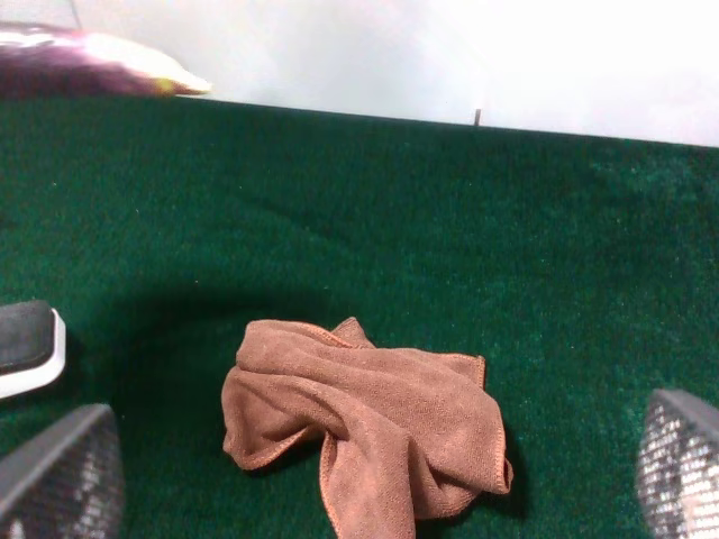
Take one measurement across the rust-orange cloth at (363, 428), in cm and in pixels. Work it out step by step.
True size: about 17.4 cm
Endpoints: (225, 428), (503, 428)
Size in pixels = 503 - 225 = 278 px
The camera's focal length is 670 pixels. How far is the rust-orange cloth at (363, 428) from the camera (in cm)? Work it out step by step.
Distance = focal length * true size / size in pixels = 670 * 17.4 / 278 = 41.9 cm
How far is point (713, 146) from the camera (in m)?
0.635
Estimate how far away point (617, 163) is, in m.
0.623
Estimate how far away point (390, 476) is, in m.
0.378
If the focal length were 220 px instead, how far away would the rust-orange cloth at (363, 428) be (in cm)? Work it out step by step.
Distance = focal length * true size / size in pixels = 220 * 17.4 / 278 = 13.8 cm
